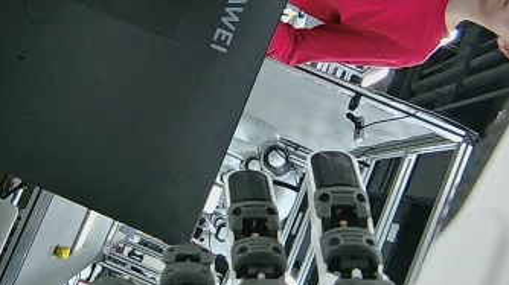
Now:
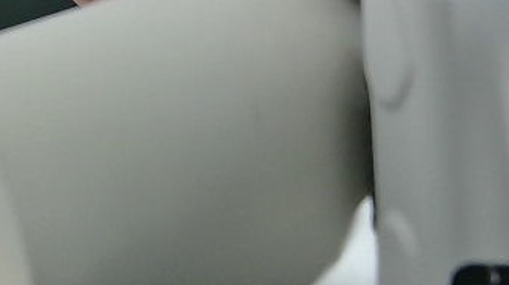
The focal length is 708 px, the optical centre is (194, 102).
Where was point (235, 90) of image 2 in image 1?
out of view
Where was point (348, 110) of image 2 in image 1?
out of view
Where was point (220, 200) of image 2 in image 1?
out of view
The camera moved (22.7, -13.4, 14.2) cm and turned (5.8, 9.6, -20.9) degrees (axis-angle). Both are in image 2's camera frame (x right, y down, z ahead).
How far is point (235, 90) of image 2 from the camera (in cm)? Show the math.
In image 1: out of view, so can't triangulate
Depth: about 10.9 cm
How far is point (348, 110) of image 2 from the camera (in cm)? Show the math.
In image 1: out of view, so can't triangulate
Depth: about 11.1 cm
